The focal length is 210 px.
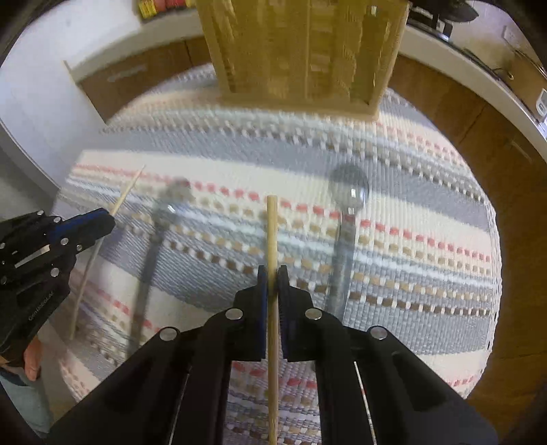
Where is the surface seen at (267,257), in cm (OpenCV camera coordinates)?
(-0.4, 2.3, 14.1)

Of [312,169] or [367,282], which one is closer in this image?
[367,282]

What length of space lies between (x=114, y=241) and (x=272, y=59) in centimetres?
22.6

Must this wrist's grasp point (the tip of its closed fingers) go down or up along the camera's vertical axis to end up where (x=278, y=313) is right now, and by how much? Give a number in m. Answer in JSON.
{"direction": "down", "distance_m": 0.019}

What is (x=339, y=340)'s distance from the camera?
64 mm

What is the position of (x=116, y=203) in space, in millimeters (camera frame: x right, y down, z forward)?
(-164, -20, 175)

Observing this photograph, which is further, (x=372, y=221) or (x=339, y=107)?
(x=339, y=107)

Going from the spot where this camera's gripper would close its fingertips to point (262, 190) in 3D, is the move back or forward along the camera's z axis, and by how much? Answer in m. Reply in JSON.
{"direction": "forward", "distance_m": 0.038}

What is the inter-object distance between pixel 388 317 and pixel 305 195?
0.11 meters

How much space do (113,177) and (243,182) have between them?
16.4 centimetres

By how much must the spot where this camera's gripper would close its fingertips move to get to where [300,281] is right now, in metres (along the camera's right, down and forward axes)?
(0.018, 0.003, 0.008)

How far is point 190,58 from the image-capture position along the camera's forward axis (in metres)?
0.29

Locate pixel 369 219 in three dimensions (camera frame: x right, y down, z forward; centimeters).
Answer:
(7.5, -0.3, 15.2)

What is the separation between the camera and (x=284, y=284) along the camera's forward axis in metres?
0.10

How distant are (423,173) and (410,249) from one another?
85 millimetres

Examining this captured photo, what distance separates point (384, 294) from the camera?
5.11 inches

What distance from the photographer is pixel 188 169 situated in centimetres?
18.2

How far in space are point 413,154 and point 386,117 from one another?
0.193 ft

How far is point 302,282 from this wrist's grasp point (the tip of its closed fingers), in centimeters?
2.1

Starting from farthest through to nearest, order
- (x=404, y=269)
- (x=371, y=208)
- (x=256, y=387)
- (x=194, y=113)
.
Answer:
1. (x=194, y=113)
2. (x=371, y=208)
3. (x=404, y=269)
4. (x=256, y=387)

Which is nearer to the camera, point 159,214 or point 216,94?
point 159,214

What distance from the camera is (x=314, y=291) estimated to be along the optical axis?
0.440ft

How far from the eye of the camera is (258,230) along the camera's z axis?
0.507ft

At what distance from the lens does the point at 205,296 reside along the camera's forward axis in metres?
0.14

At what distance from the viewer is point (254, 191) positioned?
0.17 meters

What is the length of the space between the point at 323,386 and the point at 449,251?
16.7 centimetres

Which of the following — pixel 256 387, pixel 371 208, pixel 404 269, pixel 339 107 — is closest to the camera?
pixel 256 387
